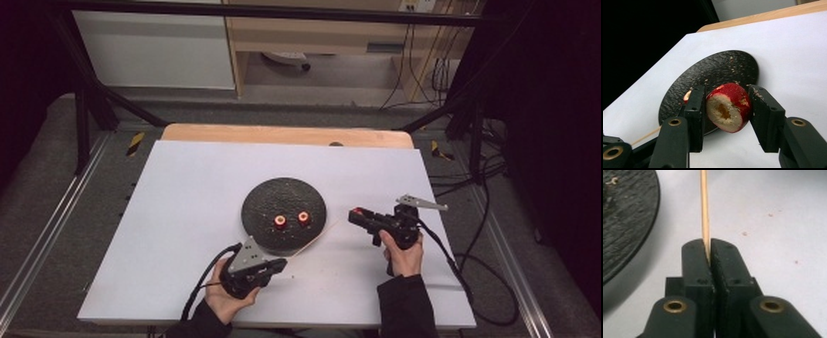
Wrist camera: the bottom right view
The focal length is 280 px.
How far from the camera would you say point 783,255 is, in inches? 7.8
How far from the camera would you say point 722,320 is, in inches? 3.2
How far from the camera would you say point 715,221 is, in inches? 8.3
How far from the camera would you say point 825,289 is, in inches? 7.3
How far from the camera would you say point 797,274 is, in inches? 7.5
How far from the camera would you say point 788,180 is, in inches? 10.2
